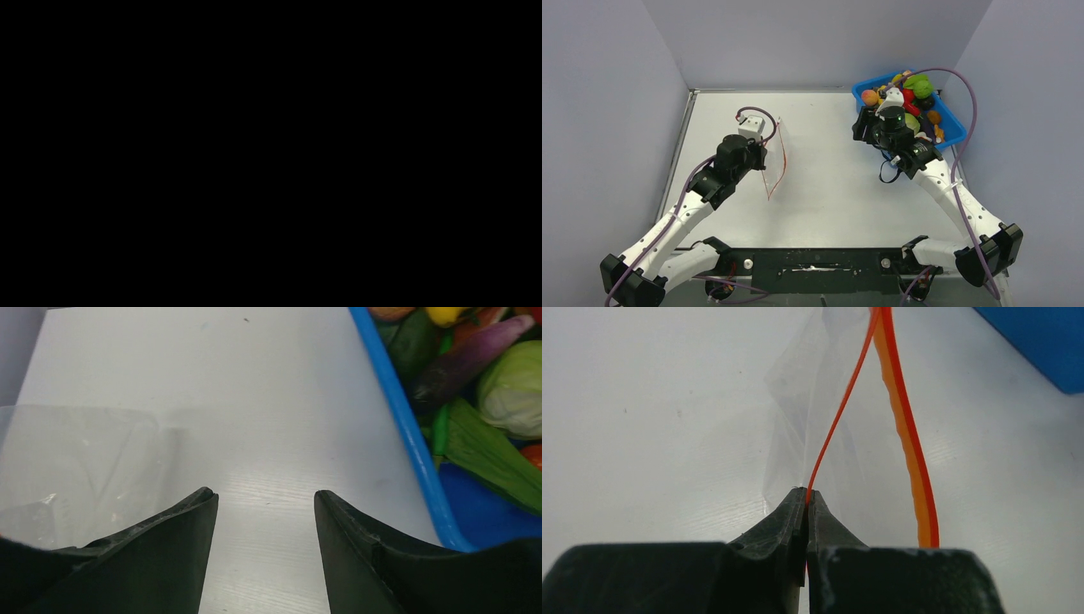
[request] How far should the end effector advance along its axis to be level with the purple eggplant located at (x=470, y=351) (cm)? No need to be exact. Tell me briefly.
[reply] Around 17 cm forward.
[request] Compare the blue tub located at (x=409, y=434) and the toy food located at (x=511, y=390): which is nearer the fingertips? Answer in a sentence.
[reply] My pick is the blue tub.
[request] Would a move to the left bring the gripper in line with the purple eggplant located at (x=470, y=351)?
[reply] no
